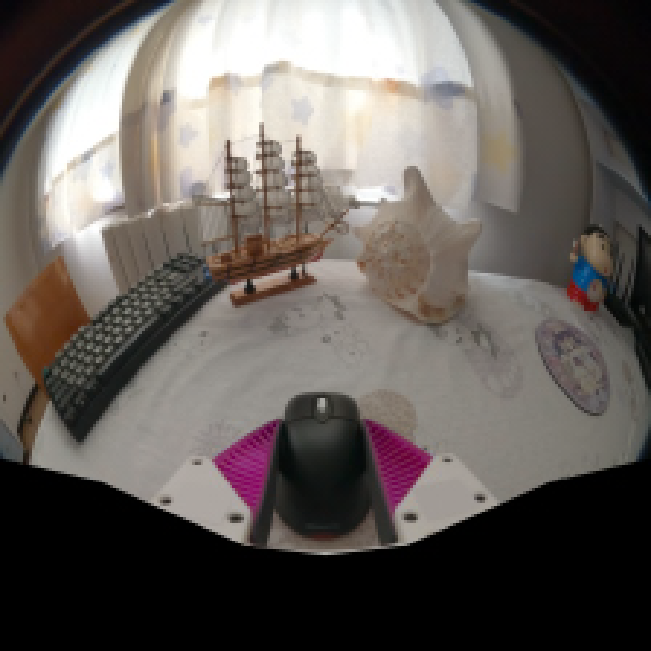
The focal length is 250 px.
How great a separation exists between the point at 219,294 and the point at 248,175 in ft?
0.619

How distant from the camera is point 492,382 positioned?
0.237 meters

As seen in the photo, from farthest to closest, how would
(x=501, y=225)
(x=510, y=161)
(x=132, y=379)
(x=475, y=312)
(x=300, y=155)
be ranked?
(x=501, y=225) > (x=510, y=161) > (x=475, y=312) > (x=300, y=155) > (x=132, y=379)

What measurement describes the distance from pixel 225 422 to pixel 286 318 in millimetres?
159

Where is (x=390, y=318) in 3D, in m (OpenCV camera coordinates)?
(0.085, -0.008, 0.326)

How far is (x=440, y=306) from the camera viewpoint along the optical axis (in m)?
0.316

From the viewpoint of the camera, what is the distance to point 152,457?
0.524 feet

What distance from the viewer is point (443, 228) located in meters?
0.281

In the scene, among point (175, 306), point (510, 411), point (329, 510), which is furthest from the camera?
point (175, 306)

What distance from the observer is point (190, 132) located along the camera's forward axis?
478 millimetres

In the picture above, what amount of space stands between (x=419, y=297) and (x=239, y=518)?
31.1cm

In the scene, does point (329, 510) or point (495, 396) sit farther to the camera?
point (495, 396)

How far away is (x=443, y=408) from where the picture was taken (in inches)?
8.52

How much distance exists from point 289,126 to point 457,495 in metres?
0.641

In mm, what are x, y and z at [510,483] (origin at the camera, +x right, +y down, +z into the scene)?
(164, 142, 141)

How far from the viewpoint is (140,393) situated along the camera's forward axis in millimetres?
212

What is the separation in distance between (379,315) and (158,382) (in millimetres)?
283

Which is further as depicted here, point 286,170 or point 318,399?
point 286,170

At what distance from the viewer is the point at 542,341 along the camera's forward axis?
28.4 cm

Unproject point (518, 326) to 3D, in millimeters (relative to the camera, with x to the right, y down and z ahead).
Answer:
(303, 4, 314)

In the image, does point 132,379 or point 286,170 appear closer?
point 132,379

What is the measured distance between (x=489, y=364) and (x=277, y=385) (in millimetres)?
245

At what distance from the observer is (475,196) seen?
1.783ft
